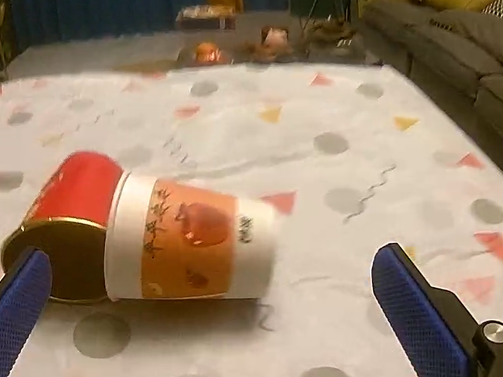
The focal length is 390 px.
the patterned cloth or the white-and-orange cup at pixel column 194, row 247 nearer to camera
The white-and-orange cup.
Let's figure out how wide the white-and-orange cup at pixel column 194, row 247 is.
~5.6 cm.
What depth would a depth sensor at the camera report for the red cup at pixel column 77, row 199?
~20.0 cm.
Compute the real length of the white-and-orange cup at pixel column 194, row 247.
~8.0 cm.
